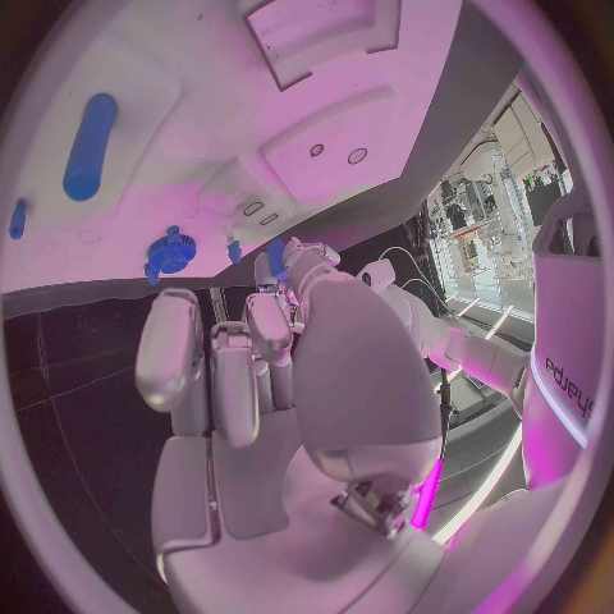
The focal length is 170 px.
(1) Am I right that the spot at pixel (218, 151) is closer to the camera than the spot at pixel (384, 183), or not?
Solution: yep
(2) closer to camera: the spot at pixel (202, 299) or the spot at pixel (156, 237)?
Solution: spot at pixel (156, 237)
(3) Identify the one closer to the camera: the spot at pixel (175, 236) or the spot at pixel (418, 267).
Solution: spot at pixel (175, 236)
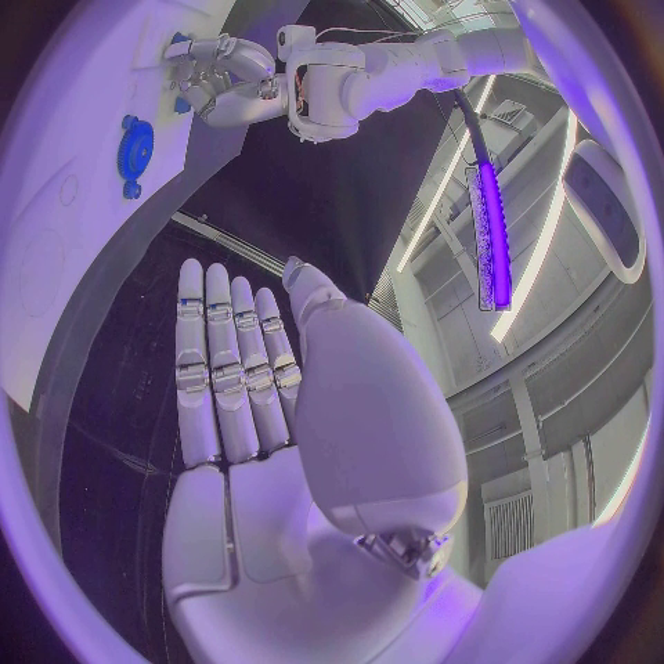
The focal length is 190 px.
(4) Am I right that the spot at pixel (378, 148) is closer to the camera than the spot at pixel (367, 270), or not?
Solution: yep
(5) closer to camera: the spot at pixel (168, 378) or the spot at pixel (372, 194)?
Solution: spot at pixel (168, 378)
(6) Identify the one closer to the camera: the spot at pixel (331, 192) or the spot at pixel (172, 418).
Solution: spot at pixel (172, 418)
